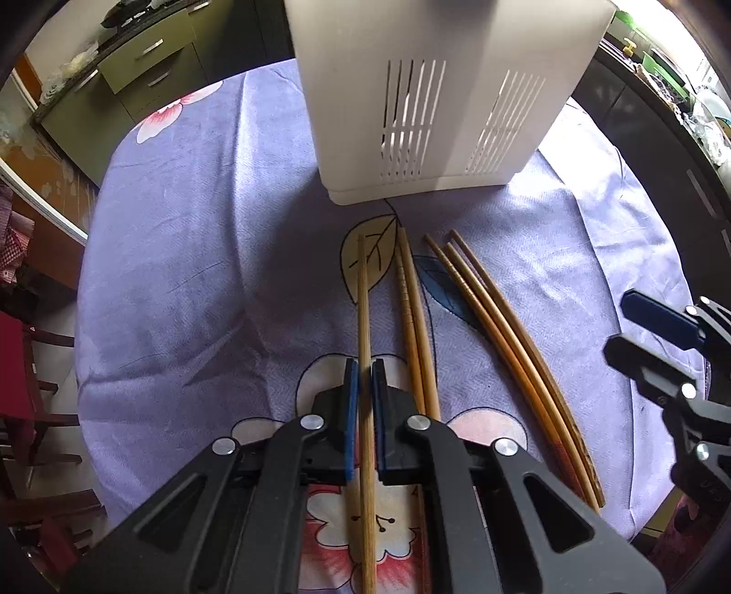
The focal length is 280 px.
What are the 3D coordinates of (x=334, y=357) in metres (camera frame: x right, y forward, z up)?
(-0.014, 0.140, -0.030)

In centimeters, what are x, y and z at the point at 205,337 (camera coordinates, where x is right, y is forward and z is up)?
(-9.0, 14.2, -2.2)

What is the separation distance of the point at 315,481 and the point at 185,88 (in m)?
0.42

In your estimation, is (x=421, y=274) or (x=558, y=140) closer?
(x=421, y=274)

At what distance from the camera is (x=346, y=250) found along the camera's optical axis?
0.16 metres

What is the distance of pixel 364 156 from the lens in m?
0.12

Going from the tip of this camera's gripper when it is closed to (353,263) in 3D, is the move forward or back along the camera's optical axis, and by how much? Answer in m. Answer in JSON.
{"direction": "forward", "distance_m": 0.024}

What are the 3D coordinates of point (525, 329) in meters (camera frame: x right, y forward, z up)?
(0.092, 0.140, -0.017)

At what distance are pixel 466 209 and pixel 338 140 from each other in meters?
0.09

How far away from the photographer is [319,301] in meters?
0.15

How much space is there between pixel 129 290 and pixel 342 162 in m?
0.17

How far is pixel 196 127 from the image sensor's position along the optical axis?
20.0cm

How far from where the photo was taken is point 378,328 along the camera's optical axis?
0.472 feet

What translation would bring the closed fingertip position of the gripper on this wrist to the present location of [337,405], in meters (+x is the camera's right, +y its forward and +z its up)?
(-0.009, -0.038, -0.002)

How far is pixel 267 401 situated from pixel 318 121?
0.14m

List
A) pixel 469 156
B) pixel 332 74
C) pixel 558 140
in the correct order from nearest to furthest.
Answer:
pixel 332 74 < pixel 469 156 < pixel 558 140

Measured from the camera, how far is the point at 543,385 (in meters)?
0.13

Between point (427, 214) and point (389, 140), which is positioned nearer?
point (389, 140)

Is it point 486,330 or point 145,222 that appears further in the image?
point 145,222

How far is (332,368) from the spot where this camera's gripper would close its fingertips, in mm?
17

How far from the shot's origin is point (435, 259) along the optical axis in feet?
0.51

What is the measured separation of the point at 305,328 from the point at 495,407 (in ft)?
0.36

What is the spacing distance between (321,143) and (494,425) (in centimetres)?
16.6

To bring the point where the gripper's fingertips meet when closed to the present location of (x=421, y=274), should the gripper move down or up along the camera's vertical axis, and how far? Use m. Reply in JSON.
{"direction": "up", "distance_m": 0.049}

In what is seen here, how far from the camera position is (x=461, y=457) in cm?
6.4

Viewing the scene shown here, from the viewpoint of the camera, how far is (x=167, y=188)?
17.7cm

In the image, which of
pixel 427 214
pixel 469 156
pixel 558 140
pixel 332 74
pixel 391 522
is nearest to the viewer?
pixel 332 74
